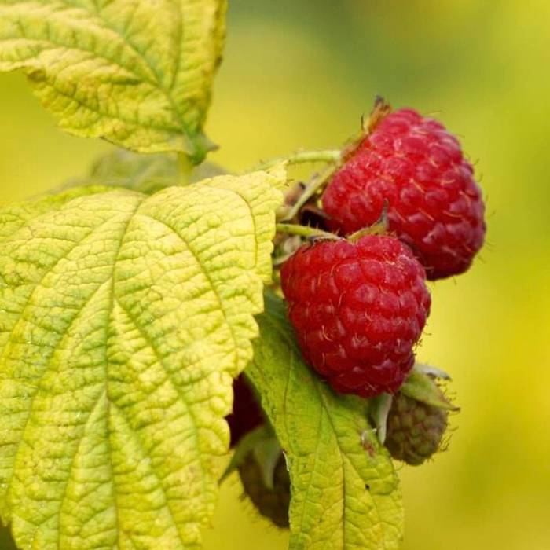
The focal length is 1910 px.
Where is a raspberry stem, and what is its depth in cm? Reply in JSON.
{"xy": [303, 158], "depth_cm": 22.6}
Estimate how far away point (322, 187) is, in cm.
22.8
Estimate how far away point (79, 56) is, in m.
0.228
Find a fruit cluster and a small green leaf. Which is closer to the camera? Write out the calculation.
Fruit cluster: pixel (372, 284), depth ≈ 21.7 cm
Small green leaf: pixel (140, 173), depth ≈ 25.1 cm
Compare the depths: 21.7 < 25.1
Answer: fruit cluster
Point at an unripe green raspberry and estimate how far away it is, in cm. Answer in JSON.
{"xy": [265, 493], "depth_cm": 23.8}
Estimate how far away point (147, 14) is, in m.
0.233
